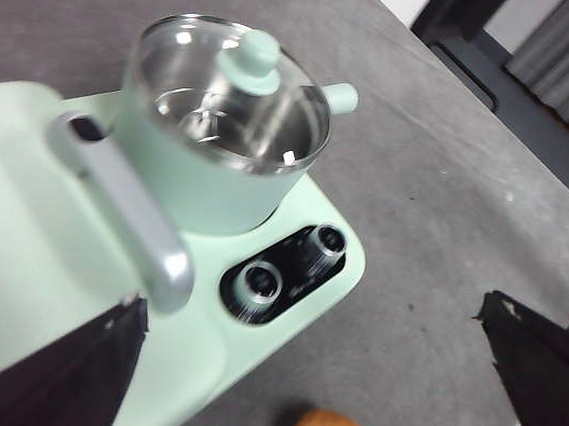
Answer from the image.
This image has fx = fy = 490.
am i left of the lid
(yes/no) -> No.
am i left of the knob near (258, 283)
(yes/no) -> No.
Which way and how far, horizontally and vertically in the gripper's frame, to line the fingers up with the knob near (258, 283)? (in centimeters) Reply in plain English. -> It's 4.3 cm left and 11.8 cm down in the gripper's frame.
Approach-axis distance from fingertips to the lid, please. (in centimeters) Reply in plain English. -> 26.0 cm in the pointing direction.
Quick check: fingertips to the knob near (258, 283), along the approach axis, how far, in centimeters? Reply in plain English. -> About 20.9 cm along the axis.
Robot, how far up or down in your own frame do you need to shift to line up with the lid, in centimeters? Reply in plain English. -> Shift 1.4 cm up to line up.
